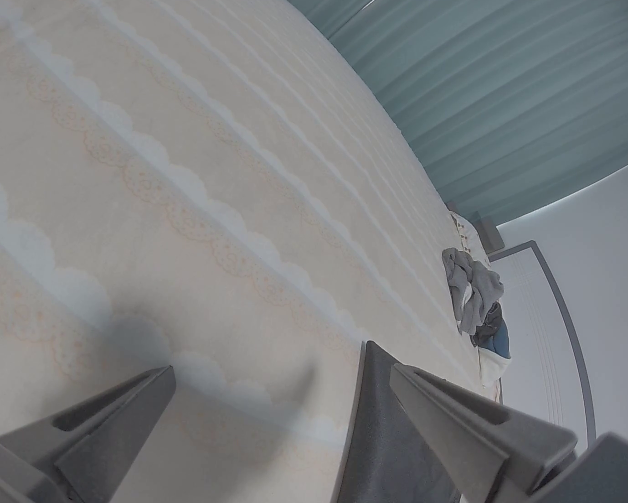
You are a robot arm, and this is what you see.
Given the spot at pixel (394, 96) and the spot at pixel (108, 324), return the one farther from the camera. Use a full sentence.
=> Comparing the spot at pixel (394, 96) with the spot at pixel (108, 324), the object at greater depth is the spot at pixel (394, 96).
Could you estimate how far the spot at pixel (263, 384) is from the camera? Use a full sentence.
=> In this image, the depth of the spot at pixel (263, 384) is roughly 4.3 inches.
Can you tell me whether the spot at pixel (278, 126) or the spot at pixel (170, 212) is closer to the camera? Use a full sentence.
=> Comparing the spot at pixel (278, 126) and the spot at pixel (170, 212), the smaller distance from the camera belongs to the spot at pixel (170, 212).
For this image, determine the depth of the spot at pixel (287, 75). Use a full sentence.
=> The spot at pixel (287, 75) has a depth from the camera of 10.9 inches.
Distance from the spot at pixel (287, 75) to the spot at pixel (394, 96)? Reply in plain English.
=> Straight-line distance, the spot at pixel (394, 96) to the spot at pixel (287, 75): 50.1 inches.
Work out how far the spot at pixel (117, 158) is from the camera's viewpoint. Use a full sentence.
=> Measured from the camera, the spot at pixel (117, 158) is 3.5 inches away.
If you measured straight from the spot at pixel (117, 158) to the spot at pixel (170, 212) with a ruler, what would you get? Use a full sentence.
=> The 3D distance between the spot at pixel (117, 158) and the spot at pixel (170, 212) comes to 1.6 inches.
